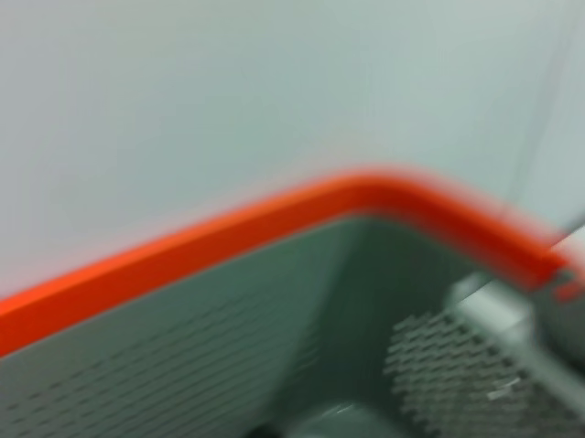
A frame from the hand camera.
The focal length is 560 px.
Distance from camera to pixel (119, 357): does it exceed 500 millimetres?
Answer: nope
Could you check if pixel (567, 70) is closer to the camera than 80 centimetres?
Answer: yep
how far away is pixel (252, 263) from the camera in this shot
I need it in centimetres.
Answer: 30.3
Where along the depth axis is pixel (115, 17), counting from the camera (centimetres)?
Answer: 20.9
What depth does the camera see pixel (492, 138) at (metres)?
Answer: 0.414
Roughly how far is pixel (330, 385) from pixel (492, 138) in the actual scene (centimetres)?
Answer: 21.5
